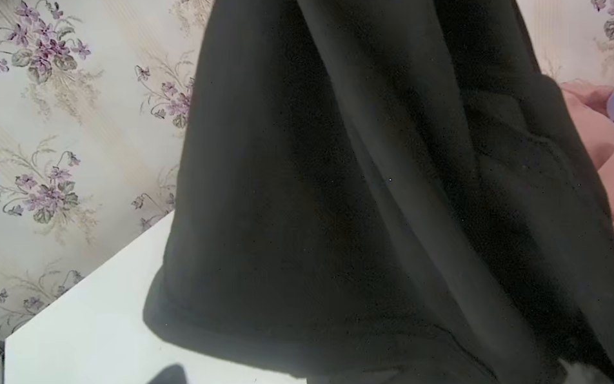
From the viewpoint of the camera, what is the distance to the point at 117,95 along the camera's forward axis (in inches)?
28.27

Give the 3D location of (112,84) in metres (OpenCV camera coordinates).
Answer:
(-0.293, -0.158, 0.711)

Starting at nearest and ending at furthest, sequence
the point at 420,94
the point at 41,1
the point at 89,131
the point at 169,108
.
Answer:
the point at 420,94, the point at 41,1, the point at 89,131, the point at 169,108

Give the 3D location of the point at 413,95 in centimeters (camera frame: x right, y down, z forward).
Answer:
(3.0, -2.5, 11.6)

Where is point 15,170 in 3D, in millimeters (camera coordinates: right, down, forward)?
(-406, -34, 691)

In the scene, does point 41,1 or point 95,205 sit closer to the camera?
point 41,1

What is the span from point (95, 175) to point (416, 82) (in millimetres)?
723

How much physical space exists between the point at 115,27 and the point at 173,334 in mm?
638

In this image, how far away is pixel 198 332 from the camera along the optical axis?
0.158 m

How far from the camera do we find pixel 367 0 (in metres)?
0.111

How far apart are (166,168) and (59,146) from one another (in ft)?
0.510

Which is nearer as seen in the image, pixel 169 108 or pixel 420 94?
pixel 420 94

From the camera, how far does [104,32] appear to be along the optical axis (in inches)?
26.75

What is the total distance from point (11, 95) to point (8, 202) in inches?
5.72

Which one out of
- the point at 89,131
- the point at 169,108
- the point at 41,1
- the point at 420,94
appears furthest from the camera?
the point at 169,108

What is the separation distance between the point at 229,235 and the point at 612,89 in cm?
48.7

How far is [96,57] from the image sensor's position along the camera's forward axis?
686mm

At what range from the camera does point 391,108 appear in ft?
0.378

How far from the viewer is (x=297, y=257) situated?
0.153m

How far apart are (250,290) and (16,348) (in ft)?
2.166

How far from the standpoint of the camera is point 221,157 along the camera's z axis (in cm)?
13.9

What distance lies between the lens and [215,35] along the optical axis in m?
0.132

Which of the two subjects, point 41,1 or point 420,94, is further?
point 41,1
